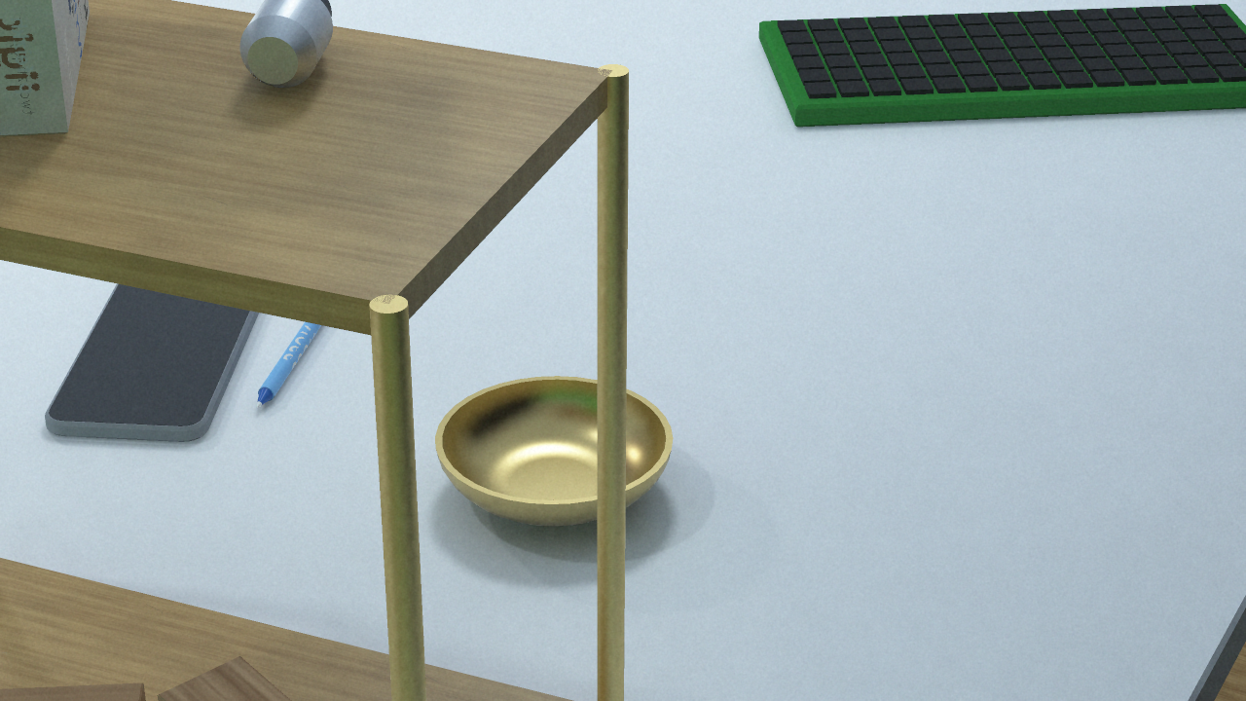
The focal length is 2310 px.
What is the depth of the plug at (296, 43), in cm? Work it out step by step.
Actual size ~ 2.7 cm
Edges: (240, 43), (328, 43)
Size in the image = 328 - 240 = 88 px
Distance = focal length * actual size / size in the image = 2310 * 2.7 / 88 = 70.9 cm
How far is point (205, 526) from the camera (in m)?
0.98
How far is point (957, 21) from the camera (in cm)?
142.6
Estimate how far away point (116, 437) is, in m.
1.04
